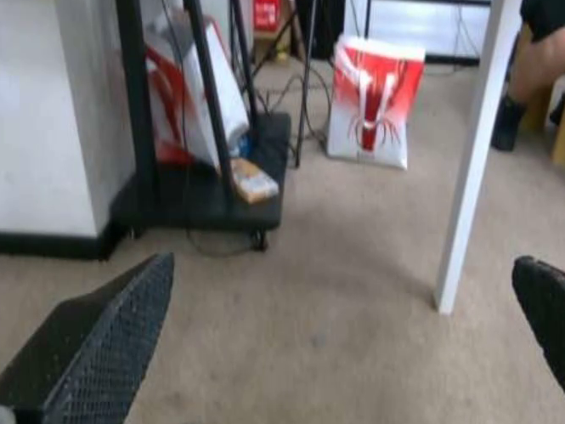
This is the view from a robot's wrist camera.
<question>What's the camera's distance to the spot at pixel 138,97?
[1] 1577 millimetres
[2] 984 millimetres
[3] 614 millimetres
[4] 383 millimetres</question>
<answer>2</answer>
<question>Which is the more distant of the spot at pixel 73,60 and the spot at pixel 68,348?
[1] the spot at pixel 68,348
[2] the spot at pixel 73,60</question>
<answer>2</answer>
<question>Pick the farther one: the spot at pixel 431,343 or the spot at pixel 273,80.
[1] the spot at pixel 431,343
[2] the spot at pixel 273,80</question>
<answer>2</answer>
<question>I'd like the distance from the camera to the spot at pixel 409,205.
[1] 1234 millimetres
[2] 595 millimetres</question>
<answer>1</answer>
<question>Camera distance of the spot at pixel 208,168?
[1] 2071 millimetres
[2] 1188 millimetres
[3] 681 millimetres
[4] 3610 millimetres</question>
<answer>2</answer>
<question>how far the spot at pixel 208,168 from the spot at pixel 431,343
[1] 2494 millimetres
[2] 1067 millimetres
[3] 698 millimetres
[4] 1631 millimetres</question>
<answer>3</answer>
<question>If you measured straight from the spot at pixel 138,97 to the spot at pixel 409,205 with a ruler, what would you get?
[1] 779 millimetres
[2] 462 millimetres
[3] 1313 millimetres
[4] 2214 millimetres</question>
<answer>1</answer>
